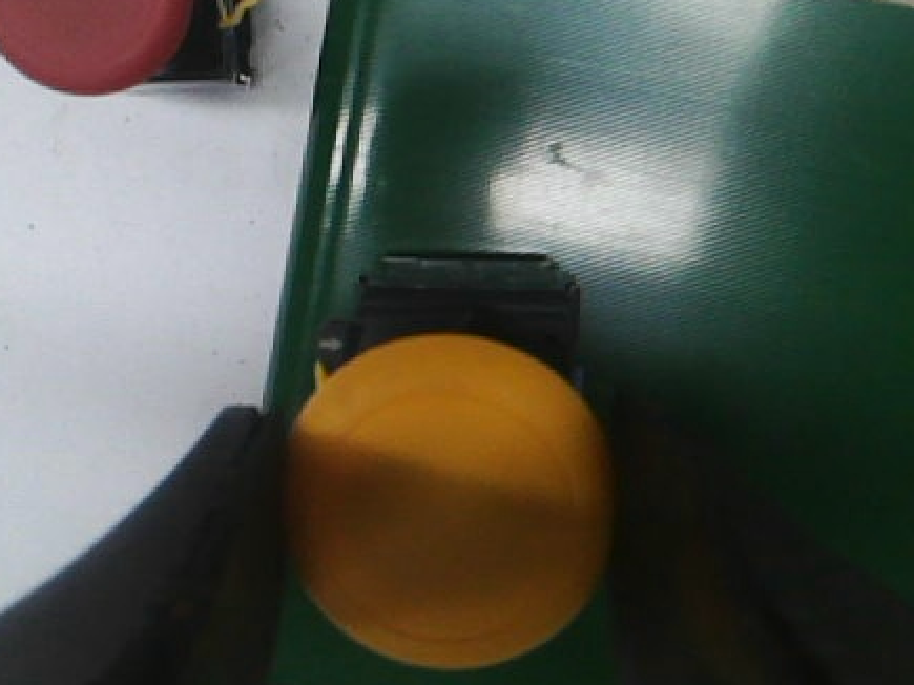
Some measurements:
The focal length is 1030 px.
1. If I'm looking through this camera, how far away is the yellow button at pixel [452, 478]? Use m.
0.12 meters, roughly.
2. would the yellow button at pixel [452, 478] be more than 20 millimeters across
Yes
